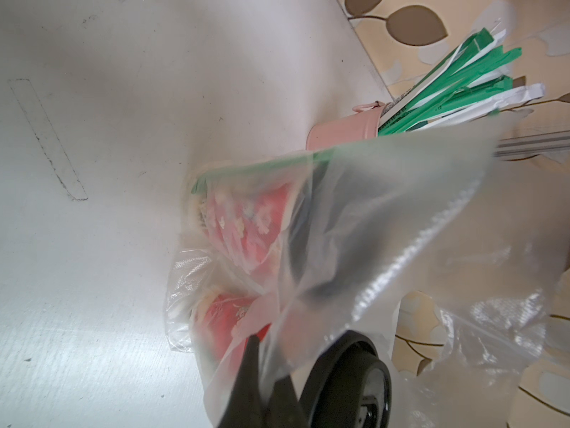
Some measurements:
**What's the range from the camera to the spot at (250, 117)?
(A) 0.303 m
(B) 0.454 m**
A

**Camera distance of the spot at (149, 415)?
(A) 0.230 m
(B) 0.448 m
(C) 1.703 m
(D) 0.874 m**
A

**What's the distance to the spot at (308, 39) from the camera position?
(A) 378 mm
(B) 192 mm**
A

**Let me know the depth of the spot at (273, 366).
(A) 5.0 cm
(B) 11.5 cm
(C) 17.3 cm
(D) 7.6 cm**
D

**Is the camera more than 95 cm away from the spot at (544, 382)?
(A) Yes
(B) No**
B

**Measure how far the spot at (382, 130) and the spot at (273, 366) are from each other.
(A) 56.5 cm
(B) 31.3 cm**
B

